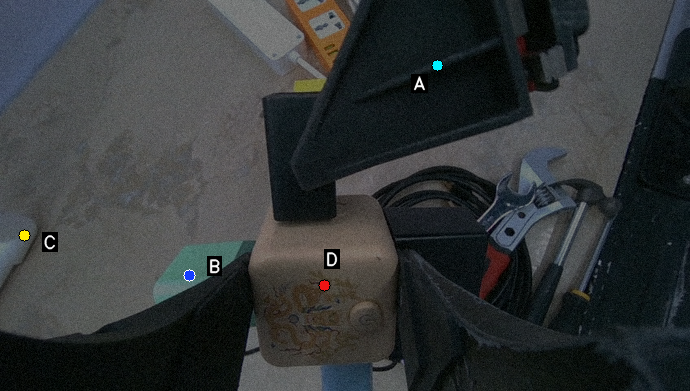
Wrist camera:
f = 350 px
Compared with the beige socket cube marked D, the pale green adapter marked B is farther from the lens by 0.022 m.
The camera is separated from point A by 0.107 m.
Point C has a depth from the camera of 0.366 m.
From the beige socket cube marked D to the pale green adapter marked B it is 0.064 m.
